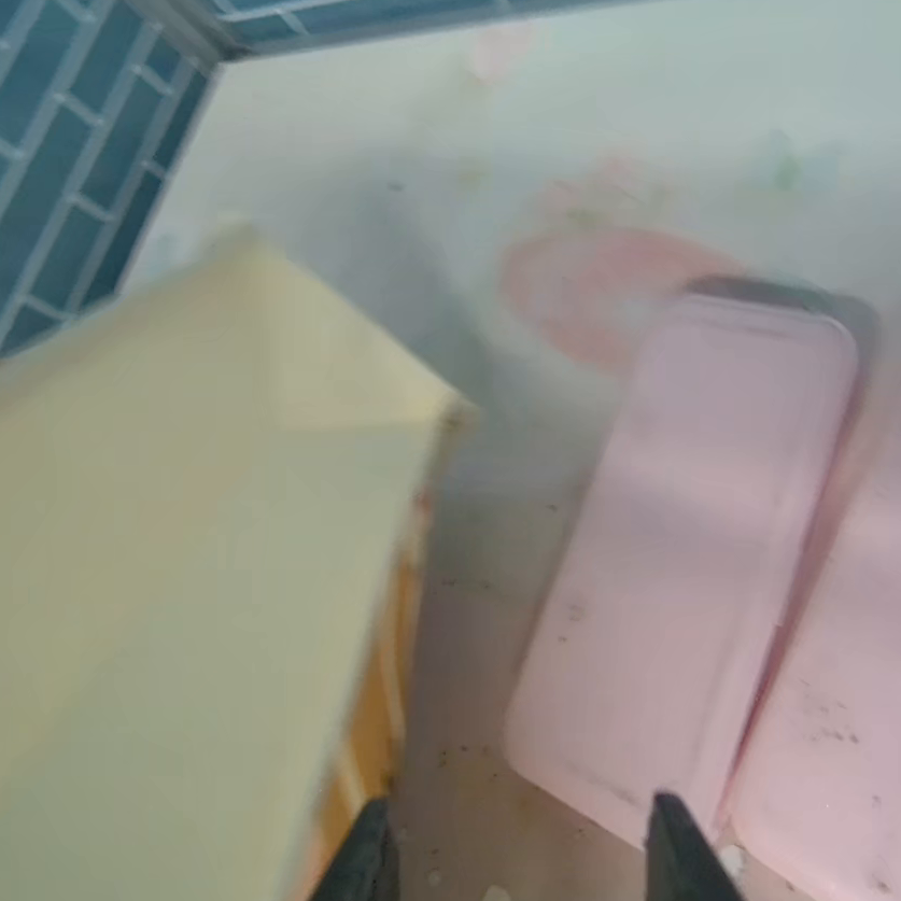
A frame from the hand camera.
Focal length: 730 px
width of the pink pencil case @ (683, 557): 9 centimetres
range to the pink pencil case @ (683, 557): 28 centimetres
